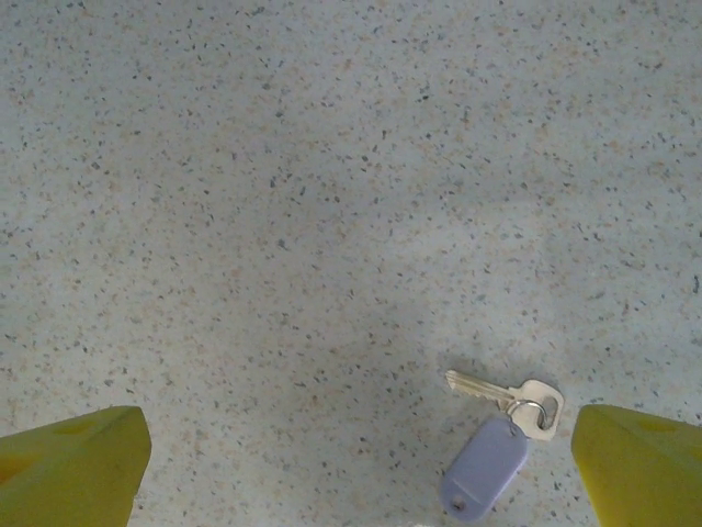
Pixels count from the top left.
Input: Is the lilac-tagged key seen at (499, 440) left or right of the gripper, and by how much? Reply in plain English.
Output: Laterally, the lilac-tagged key seen at (499, 440) lies away from the gripper tips by 6.4 centimeters right.
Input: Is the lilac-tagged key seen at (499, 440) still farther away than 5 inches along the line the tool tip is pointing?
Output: no
